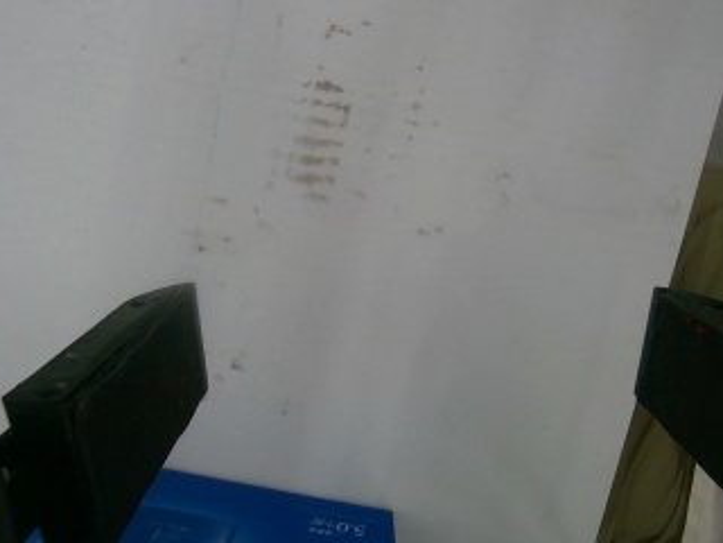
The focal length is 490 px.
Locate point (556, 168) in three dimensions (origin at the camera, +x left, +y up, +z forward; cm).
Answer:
(-12.4, 6.5, 30.7)

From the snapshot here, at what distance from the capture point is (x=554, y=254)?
311 millimetres

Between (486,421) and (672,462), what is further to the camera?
(672,462)

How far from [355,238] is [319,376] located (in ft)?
0.299

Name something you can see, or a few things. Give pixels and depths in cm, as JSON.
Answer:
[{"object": "blue box", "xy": [265, 519], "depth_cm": 26.9}]

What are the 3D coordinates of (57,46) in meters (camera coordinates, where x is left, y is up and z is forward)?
(0.183, 0.135, 0.295)

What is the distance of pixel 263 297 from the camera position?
0.309 metres

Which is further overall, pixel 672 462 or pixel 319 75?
pixel 672 462

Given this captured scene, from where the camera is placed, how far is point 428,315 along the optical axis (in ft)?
1.025

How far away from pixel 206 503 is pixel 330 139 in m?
0.223

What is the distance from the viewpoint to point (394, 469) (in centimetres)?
32.0

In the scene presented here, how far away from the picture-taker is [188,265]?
0.307 m

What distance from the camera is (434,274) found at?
0.310 metres

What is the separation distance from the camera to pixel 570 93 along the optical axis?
304mm

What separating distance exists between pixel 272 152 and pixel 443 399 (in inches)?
7.50

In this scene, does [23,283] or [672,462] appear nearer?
[23,283]

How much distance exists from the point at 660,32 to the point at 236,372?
34.4 centimetres

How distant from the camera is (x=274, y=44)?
0.297m
